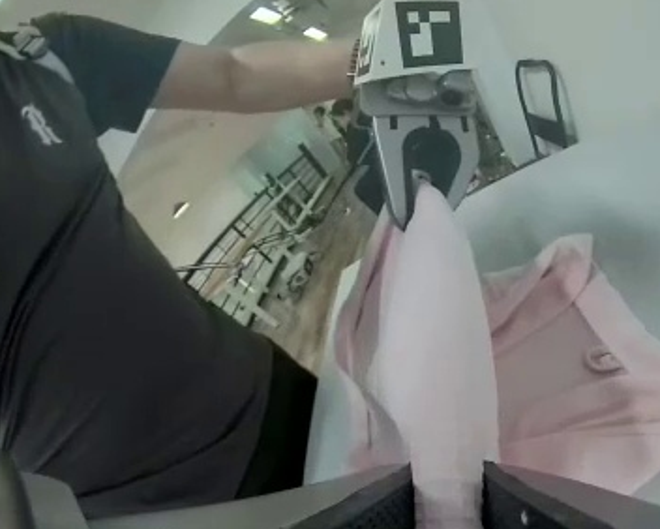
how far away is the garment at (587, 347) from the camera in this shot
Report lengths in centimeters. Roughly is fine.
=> About 18 cm
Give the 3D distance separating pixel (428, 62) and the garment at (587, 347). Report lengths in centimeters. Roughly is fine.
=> About 29 cm
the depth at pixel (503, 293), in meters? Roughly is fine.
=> About 0.29 m
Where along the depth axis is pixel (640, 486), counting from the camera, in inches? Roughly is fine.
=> About 3 in
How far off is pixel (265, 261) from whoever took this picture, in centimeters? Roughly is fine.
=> About 446 cm
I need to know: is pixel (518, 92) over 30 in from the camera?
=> Yes
